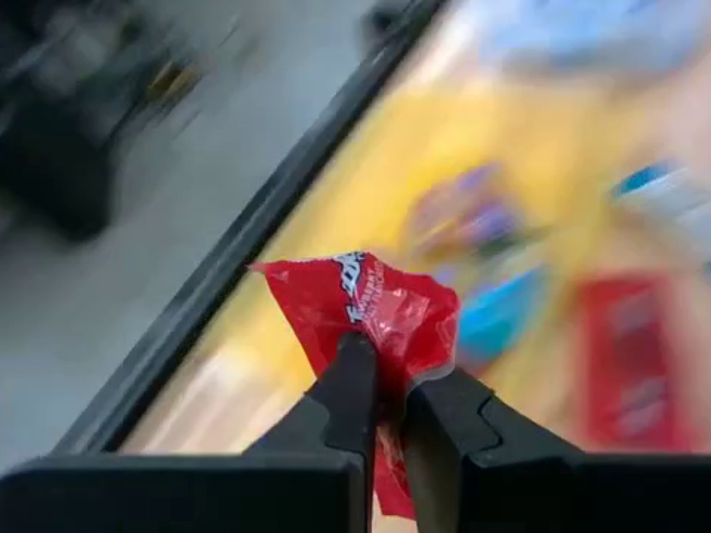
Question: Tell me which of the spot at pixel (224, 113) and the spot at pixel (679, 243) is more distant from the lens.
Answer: spot at pixel (224, 113)

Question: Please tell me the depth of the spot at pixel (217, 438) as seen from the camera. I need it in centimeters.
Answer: 34.8

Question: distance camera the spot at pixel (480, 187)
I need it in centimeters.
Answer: 37.0

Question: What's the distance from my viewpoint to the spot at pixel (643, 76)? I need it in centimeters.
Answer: 39.3

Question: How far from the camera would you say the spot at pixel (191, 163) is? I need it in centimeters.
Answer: 222.4

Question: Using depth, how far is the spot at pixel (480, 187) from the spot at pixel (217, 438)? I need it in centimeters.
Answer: 27.3

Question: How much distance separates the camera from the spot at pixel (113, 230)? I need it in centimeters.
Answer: 213.7

